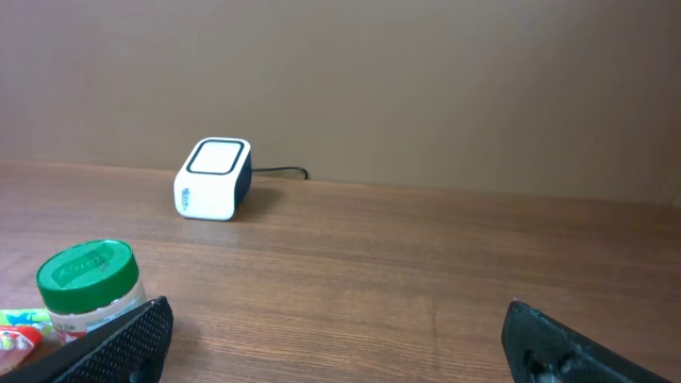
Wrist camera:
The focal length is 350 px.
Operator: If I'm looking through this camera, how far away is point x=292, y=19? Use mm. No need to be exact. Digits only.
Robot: 532
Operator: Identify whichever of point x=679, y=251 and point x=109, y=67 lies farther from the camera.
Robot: point x=109, y=67
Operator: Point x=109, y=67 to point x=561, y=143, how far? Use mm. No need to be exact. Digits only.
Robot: 781
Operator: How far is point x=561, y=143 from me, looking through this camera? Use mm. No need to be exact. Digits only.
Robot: 571
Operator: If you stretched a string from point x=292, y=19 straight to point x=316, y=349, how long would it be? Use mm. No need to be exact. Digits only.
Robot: 467
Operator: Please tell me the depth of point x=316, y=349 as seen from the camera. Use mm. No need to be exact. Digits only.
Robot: 306
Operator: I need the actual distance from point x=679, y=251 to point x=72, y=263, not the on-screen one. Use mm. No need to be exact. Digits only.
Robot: 702
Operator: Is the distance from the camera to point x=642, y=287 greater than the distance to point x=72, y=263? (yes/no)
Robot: yes
